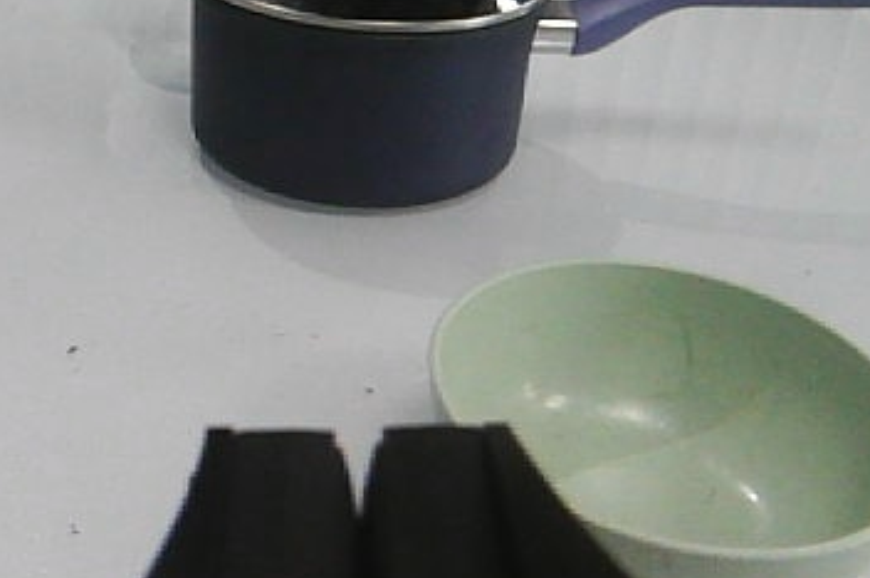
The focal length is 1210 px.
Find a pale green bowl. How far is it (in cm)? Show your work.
Pixel: (725, 440)
Opposite edges: (524, 270), (864, 568)
Apparent size = √((864 - 524)² + (568 - 270)²) = 452 px
True size ≈ 13.8 cm
Depth = focal length · true size / apparent size = 1210 · 13.8 / 452 = 36.9 cm
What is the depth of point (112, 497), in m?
0.373
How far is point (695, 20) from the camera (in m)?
0.829
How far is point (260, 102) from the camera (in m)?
0.538
